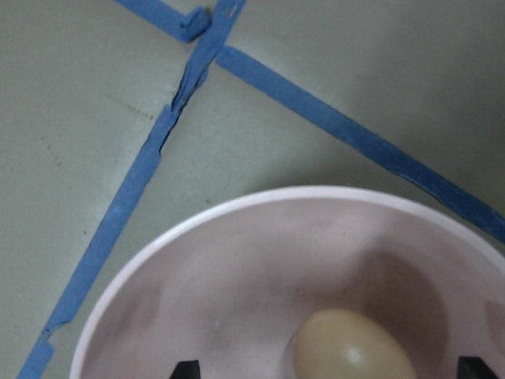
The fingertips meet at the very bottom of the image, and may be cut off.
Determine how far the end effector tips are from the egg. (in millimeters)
11
